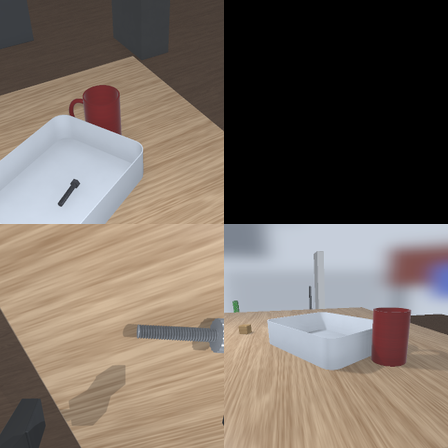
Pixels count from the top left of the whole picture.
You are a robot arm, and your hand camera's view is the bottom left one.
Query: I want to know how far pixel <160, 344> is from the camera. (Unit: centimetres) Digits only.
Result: 22.7
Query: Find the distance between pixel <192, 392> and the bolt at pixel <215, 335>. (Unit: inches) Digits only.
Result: 3.0
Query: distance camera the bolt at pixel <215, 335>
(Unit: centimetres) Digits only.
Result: 20.3
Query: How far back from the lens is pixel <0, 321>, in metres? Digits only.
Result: 1.109
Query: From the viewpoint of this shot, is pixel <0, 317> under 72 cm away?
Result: no
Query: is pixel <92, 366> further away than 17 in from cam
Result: no
